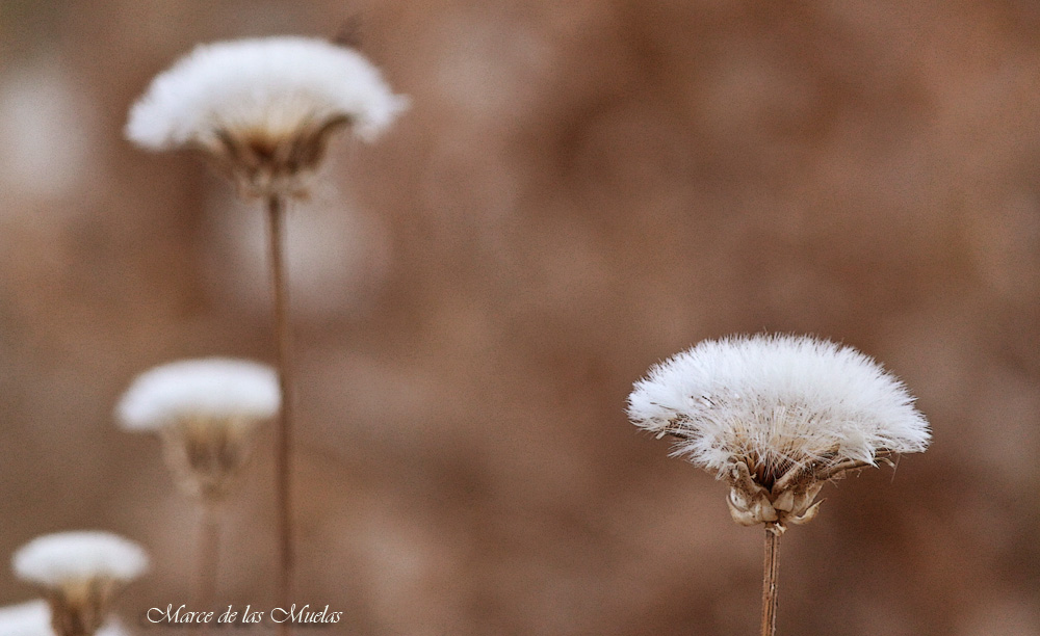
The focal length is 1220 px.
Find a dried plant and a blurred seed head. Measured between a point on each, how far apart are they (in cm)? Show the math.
Dried plant: at (267, 158), depth: about 12.7 cm
Blurred seed head: at (204, 418), depth: about 14.2 cm
Difference in the image plane: about 3.0 cm
Depth difference = 14.2 - 12.7 = 1.5 cm
Distance = sqrt(difference in the image plane^2 + depth difference^2) = sqrt(3.0^2 + 1.5^2) = 3.4 cm
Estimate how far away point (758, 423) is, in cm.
9.4
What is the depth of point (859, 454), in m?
0.093
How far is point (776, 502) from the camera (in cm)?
9.4
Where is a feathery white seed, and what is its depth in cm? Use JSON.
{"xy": [778, 403], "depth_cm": 9.3}
